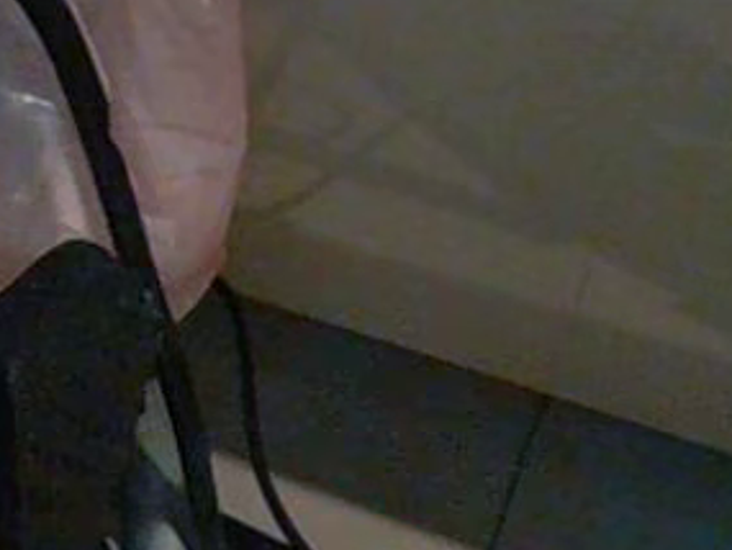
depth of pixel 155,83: 0.198m
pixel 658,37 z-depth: 0.313m
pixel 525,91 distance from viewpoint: 0.373m
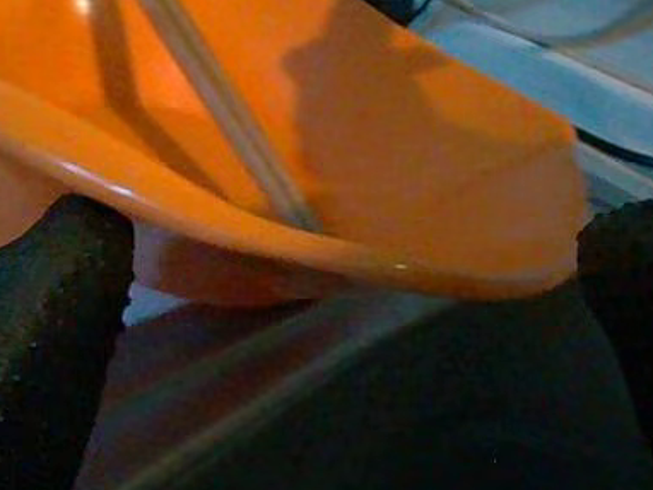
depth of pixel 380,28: 0.228m
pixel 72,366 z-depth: 0.077m
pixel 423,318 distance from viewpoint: 0.221m
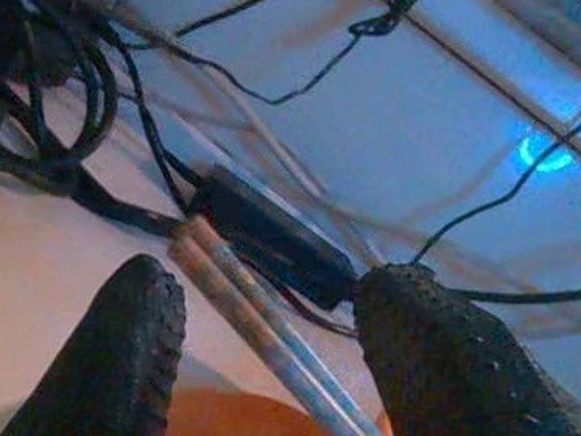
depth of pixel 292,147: 0.495m
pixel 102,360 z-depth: 0.071m
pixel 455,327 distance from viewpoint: 0.079m
